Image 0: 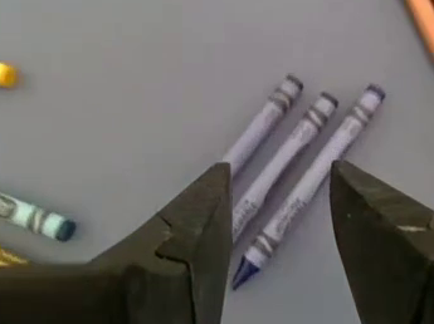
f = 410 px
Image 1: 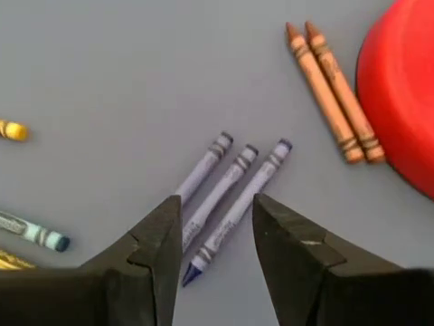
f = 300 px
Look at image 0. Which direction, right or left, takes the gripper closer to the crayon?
left
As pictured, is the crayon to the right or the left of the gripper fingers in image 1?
left
